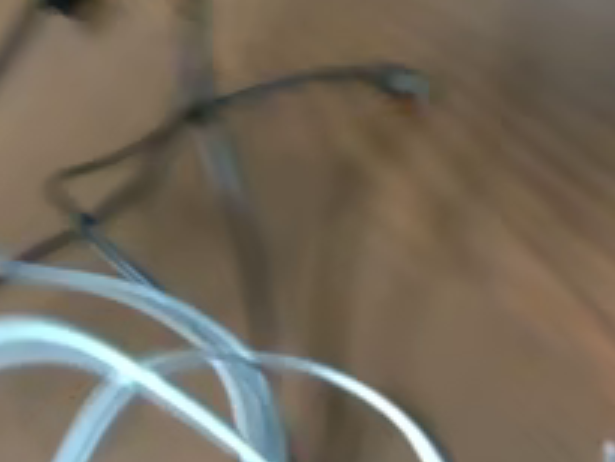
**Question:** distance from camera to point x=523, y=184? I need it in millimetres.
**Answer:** Looks like 344 mm.

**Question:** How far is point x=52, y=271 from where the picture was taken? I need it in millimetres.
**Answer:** Somewhere near 432 mm.

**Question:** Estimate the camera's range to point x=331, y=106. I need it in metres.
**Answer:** 0.430 m, roughly.

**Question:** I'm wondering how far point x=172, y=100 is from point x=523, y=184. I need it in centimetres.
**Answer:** Approximately 21.4 cm.

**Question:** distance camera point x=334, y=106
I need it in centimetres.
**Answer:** Looks like 42.9 cm.

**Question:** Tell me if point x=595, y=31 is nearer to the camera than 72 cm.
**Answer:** yep

